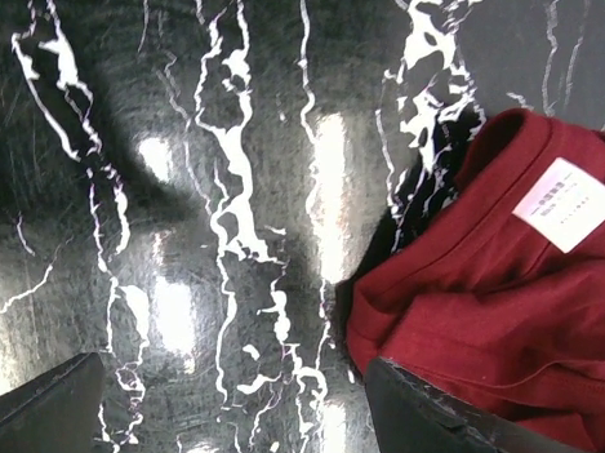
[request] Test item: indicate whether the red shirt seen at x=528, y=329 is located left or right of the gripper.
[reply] Right
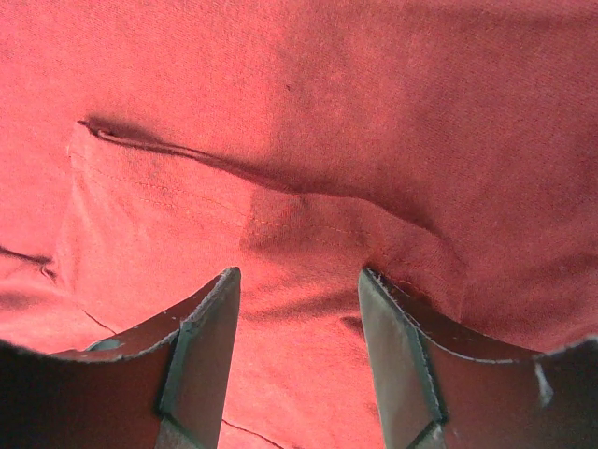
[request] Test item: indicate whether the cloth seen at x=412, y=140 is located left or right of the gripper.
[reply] Right
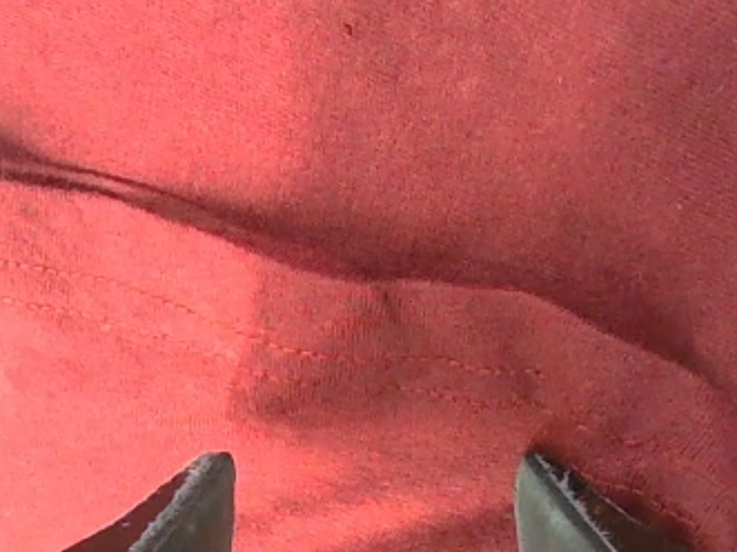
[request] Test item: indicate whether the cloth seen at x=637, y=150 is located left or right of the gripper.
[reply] Right
